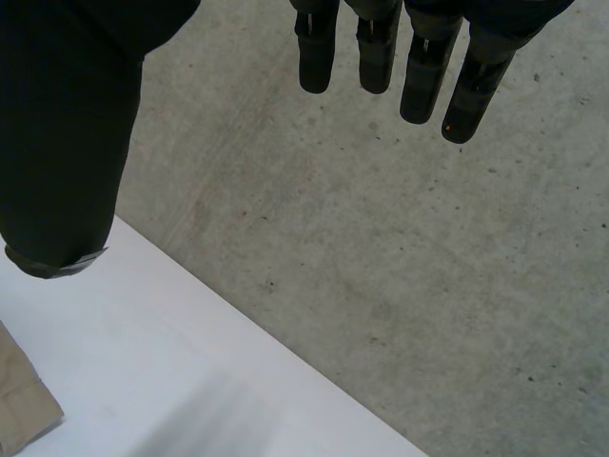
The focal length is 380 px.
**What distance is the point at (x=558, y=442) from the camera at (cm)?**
~58.9 cm

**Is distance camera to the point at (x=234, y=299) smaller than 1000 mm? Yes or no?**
yes

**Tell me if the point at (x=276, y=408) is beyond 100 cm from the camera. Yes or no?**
no

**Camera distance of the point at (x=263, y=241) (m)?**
~0.672 m

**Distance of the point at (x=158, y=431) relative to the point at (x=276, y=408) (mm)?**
~178 mm

